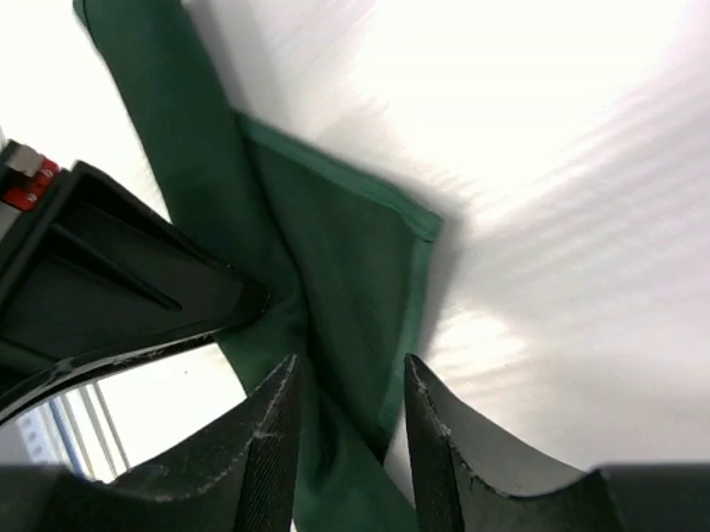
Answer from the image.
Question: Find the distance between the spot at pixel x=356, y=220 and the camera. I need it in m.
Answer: That's 0.199 meters.

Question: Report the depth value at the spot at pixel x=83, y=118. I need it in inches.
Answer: Somewhere near 11.3 inches.

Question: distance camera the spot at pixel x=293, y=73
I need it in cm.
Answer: I'd estimate 20.5 centimeters.

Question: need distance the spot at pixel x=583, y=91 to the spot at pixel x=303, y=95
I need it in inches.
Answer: 3.9 inches or so.

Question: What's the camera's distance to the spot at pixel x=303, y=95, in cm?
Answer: Estimated at 20.5 centimeters.

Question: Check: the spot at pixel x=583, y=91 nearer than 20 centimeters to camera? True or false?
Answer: true

